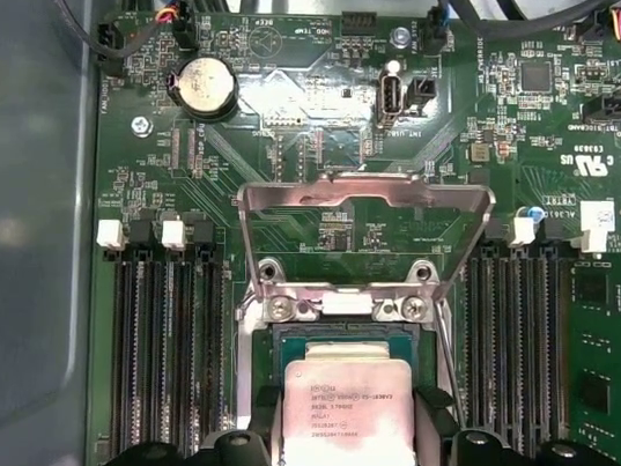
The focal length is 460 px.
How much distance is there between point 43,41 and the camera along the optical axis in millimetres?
137

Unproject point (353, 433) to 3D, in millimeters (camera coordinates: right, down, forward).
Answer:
(14, 66, 151)

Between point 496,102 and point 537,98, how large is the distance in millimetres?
16

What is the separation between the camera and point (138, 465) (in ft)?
0.329

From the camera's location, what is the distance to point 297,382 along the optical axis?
15.3 cm

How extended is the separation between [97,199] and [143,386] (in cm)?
6.8

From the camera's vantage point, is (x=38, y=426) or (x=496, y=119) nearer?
(x=38, y=426)

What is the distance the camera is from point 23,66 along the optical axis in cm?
12.8

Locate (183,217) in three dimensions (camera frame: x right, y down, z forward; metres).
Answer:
(-0.046, -0.005, 0.166)

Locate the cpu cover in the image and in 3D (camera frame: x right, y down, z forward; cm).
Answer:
(364,192), at (2.0, -1.5, 16.7)

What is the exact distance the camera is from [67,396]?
0.152 m

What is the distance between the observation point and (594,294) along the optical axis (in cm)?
14.6

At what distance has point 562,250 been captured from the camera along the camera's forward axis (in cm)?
15.9

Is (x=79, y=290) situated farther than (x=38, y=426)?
Yes

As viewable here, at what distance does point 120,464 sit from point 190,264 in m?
0.071

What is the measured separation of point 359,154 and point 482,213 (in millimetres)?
50

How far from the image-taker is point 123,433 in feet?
0.522
